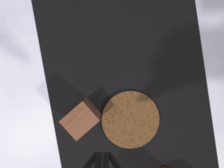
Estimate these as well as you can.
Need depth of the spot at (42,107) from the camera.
Approximately 8.8 in.
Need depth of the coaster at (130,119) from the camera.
Approximately 8.8 in.
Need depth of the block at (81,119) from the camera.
Approximately 7.2 in.
